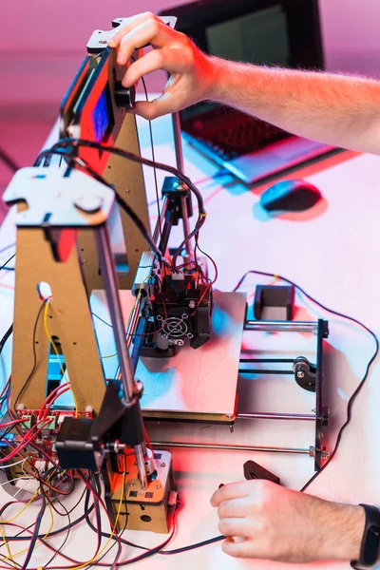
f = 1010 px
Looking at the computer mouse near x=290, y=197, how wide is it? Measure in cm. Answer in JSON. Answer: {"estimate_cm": 5}
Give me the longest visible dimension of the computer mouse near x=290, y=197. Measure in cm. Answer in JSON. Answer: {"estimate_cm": 10}
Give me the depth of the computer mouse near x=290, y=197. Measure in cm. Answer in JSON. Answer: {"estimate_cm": 167}
